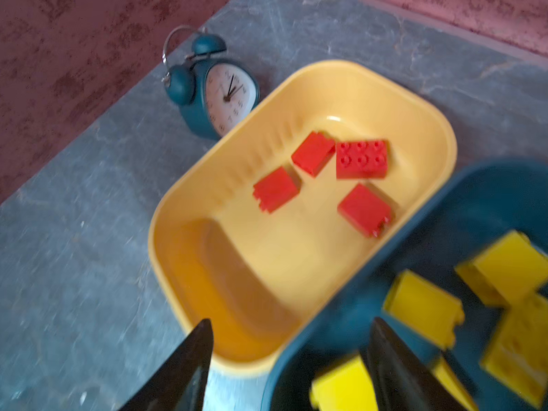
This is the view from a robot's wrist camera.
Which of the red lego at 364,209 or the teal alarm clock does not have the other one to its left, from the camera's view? The teal alarm clock.
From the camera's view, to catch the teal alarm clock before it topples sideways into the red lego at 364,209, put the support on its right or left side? Right.
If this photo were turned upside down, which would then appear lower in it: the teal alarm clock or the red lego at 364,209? The teal alarm clock.
